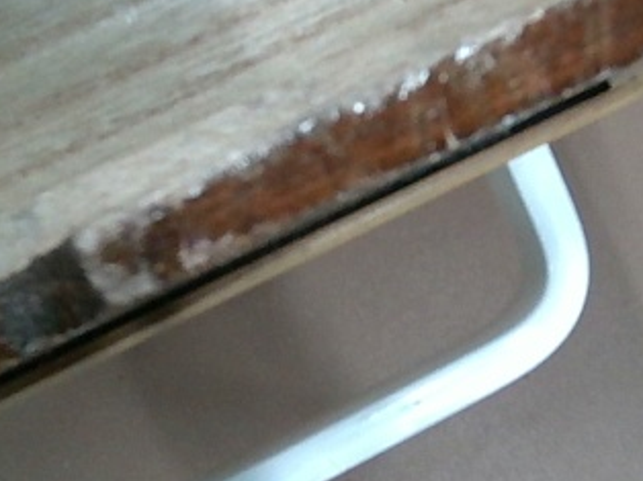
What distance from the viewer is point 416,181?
11.0 centimetres

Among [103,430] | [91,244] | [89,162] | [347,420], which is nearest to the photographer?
[91,244]

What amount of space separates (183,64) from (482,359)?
0.104 m

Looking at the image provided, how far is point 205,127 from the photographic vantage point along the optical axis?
0.101 metres

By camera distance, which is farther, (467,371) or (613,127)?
(613,127)

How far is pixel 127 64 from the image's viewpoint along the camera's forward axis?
19.2cm

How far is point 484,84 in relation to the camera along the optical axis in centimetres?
10.0

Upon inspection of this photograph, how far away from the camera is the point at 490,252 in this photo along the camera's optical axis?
27.2cm

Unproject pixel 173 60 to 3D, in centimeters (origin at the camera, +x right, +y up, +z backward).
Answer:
(-3.4, 4.1, -19.2)

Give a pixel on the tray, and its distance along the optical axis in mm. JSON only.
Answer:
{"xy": [142, 17], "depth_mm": 193}

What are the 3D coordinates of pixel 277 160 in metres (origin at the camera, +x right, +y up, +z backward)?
(-0.005, 0.009, -0.098)

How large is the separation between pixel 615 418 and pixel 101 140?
0.633ft

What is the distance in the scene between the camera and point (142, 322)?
112mm

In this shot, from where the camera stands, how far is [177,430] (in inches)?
10.28

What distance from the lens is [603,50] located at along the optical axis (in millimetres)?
101

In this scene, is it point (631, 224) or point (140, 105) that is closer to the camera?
point (140, 105)

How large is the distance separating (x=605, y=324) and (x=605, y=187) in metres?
0.049

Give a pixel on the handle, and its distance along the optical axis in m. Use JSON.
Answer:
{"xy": [349, 445], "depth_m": 0.126}
